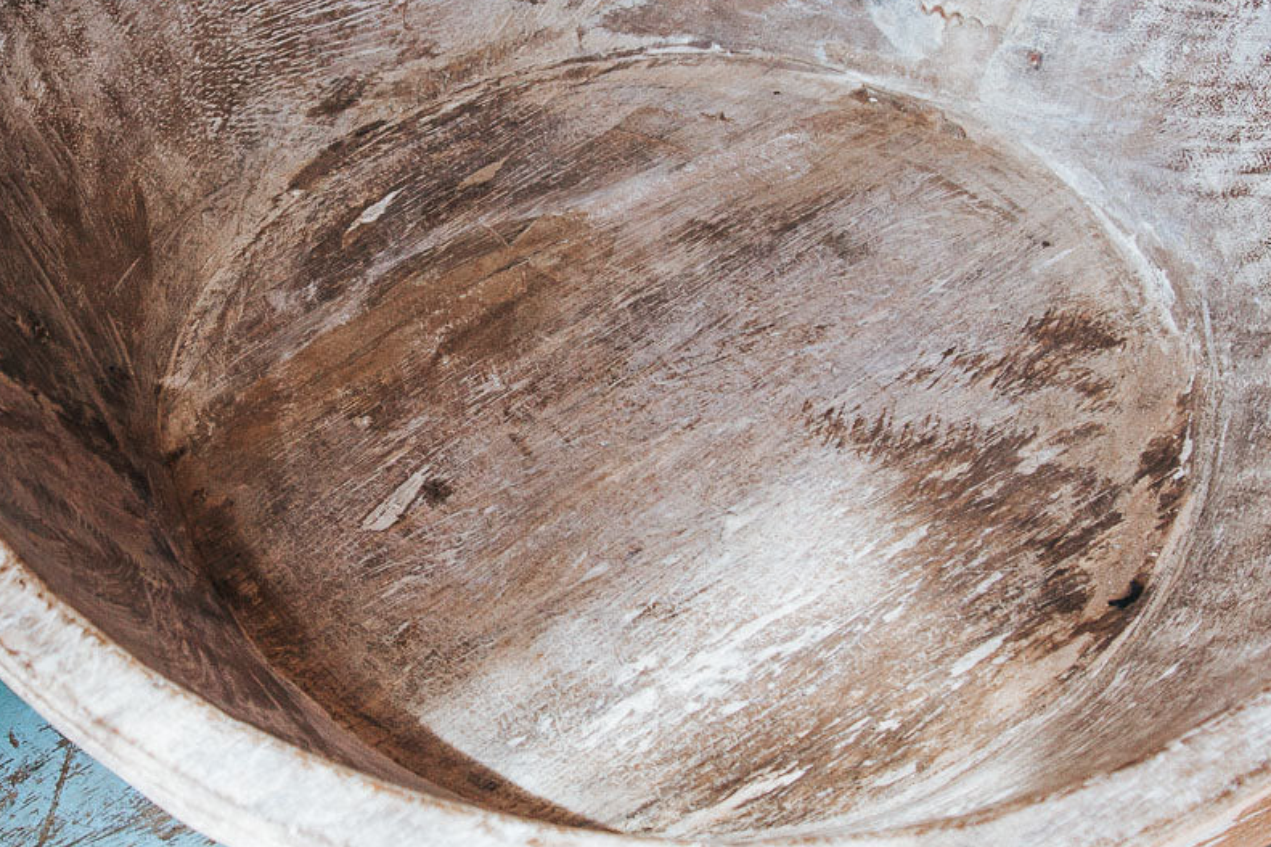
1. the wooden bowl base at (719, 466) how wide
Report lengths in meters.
About 0.252m.
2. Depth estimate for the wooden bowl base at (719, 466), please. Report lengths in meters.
About 0.673m.
